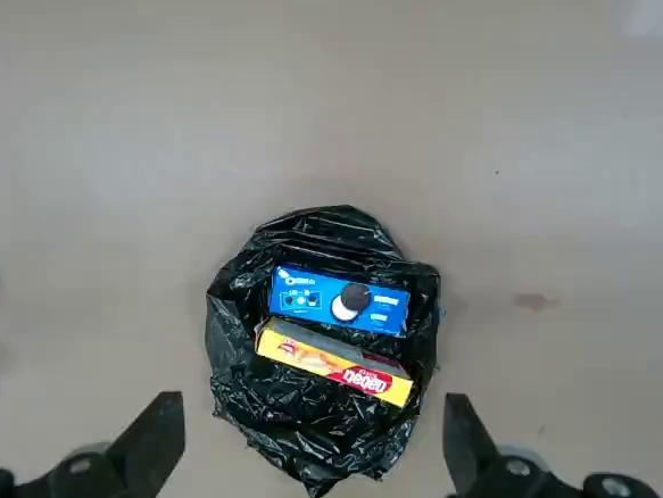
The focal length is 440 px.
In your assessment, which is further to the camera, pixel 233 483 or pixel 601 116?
pixel 233 483

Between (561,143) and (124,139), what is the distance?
1.981 ft

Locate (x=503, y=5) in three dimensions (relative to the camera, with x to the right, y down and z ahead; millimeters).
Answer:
(232, -330, 594)

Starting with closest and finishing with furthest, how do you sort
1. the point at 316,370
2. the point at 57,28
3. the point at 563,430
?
the point at 316,370 → the point at 57,28 → the point at 563,430

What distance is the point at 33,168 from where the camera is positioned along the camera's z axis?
60.7 cm

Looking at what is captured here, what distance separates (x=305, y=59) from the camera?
0.60 meters

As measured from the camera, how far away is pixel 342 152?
0.61m

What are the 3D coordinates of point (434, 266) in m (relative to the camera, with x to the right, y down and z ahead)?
(0.149, 0.025, 0.631)

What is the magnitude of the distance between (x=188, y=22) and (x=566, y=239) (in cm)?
60.4

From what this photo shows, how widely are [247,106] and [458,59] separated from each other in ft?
0.97

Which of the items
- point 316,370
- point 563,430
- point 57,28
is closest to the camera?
point 316,370

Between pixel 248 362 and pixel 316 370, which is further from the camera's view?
pixel 248 362

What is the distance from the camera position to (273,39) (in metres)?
0.59

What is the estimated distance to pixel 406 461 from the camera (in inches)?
26.04

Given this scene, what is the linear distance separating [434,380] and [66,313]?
1.776 ft

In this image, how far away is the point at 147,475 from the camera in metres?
0.12

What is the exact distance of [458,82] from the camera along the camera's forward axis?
60.3cm

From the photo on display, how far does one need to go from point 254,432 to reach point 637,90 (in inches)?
28.05

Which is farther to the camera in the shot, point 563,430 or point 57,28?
point 563,430

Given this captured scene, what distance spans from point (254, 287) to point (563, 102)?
0.49m

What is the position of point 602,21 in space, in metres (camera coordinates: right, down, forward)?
(0.370, -0.312, 0.597)

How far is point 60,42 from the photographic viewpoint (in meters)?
0.59

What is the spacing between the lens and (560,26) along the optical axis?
597 millimetres
